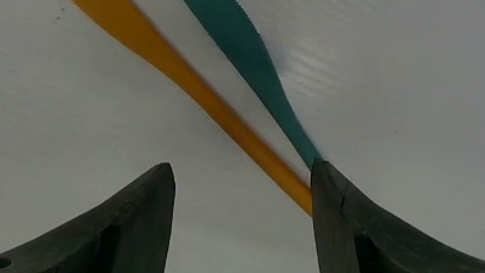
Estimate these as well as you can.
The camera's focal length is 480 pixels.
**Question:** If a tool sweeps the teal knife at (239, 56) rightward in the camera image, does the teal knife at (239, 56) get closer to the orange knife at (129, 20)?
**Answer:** No.

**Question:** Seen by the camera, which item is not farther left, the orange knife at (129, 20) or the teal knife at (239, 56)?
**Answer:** The teal knife.

